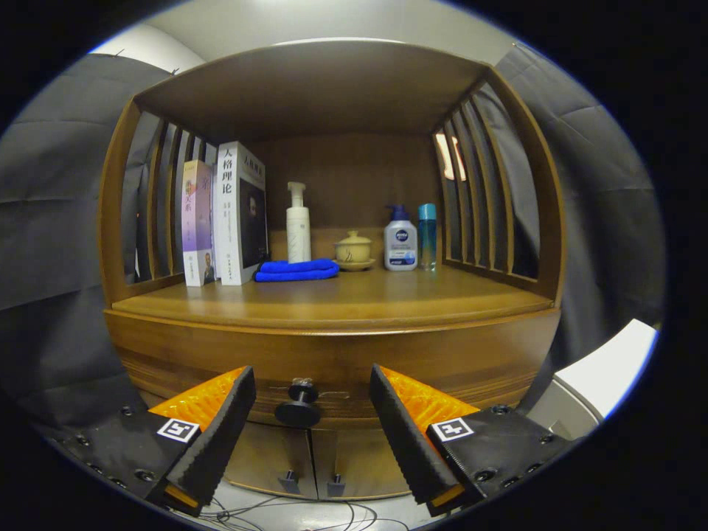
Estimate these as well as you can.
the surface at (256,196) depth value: 423 mm.
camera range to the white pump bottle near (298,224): 426 mm.
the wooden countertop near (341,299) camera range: 263 mm.
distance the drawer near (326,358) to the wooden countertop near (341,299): 90 mm.
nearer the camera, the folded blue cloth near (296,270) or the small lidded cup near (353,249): The folded blue cloth.
